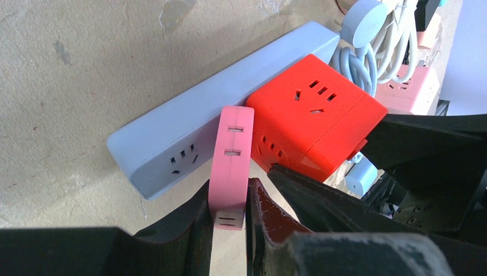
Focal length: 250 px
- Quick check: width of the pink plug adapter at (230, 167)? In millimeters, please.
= 16
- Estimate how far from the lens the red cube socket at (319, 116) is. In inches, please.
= 5.1
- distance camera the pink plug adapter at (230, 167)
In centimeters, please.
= 10.6
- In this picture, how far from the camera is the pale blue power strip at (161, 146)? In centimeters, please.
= 11.9
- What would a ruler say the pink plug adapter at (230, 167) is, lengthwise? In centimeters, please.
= 5.9
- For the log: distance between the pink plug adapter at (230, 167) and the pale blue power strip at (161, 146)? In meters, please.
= 0.038
